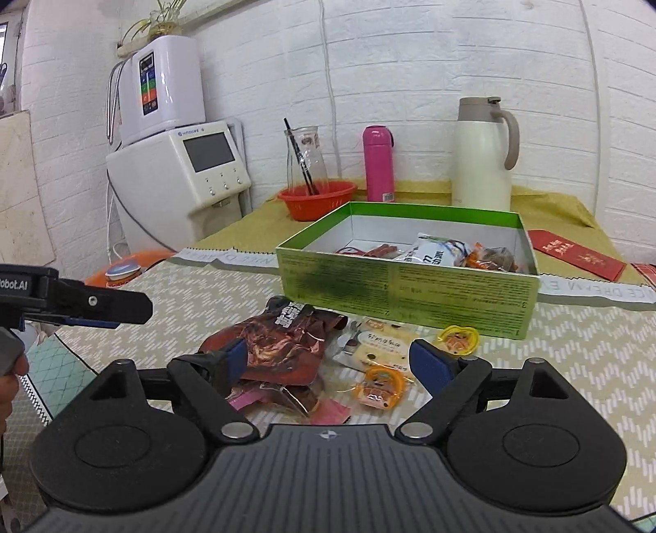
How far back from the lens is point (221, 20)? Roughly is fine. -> 0.68 metres
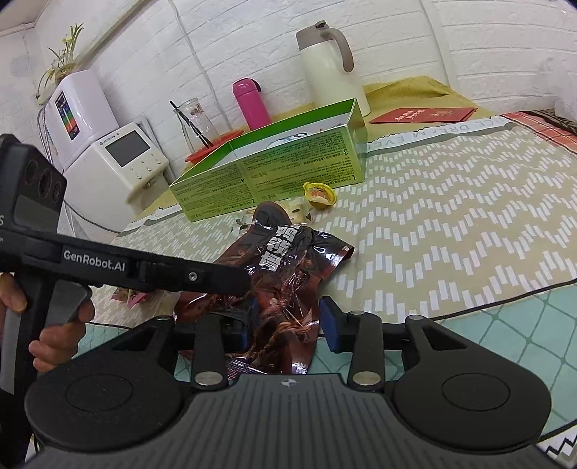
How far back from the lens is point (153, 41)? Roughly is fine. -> 0.64 metres
